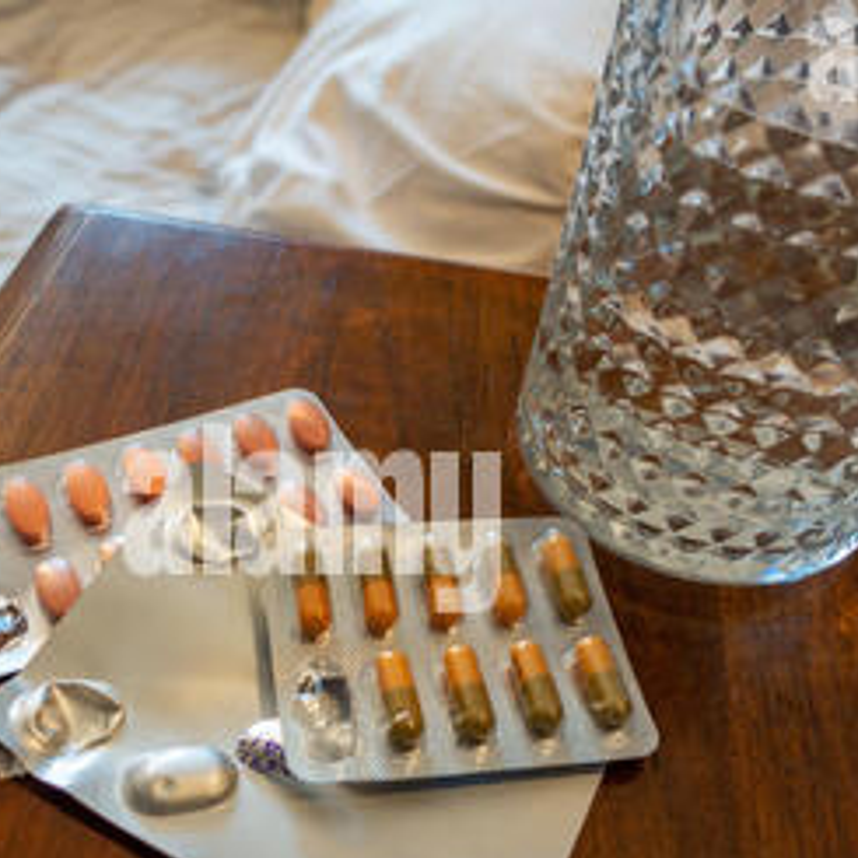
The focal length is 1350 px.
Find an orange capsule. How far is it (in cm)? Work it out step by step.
Position in the image: (600, 681)
Endpoints: (583, 639), (618, 726)
Apparent size = √((618 − 583)² + (726 − 639)²) = 94 px
Physical size ≈ 1.7 cm
Depth = focal length × physical size ÷ apparent size = 1350 × 1.7 ÷ 94 = 24.4 cm
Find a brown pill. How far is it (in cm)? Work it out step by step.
Position in the image: (467, 695)
Endpoints: (457, 642), (478, 740)
Apparent size = √((478 − 457)² + (740 − 642)²) = 100 px
Physical size ≈ 1.7 cm
Depth = focal length × physical size ÷ apparent size = 1350 × 1.7 ÷ 100 = 22.9 cm
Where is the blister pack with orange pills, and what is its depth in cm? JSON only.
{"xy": [103, 513], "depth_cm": 26.1}
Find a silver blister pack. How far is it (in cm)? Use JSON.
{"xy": [267, 828], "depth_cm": 22.2}
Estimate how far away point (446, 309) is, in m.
0.320
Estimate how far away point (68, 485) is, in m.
0.265
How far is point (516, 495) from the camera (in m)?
0.279
